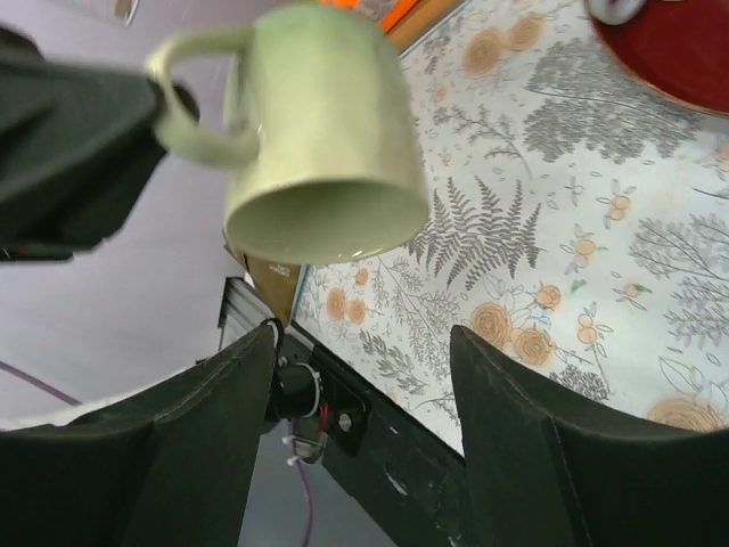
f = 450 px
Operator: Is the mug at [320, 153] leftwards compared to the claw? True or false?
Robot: True.
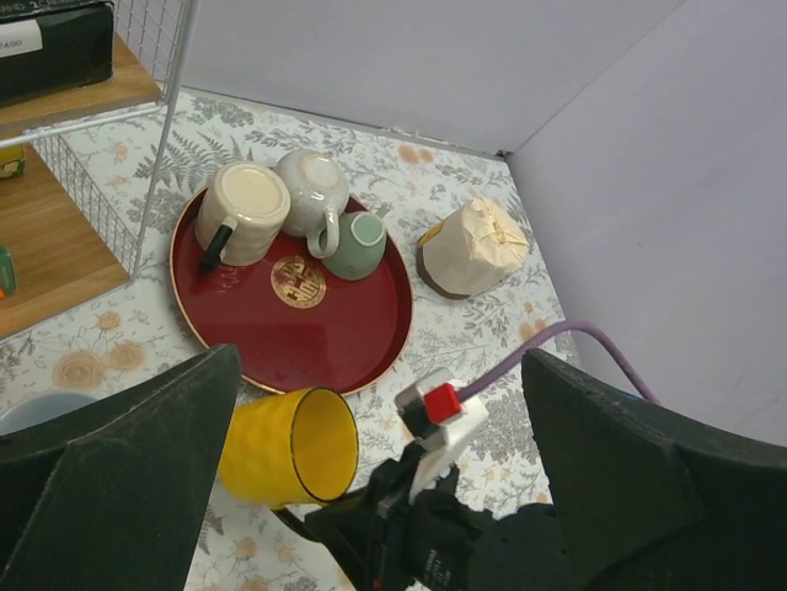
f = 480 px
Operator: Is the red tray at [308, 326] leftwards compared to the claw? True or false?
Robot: True.
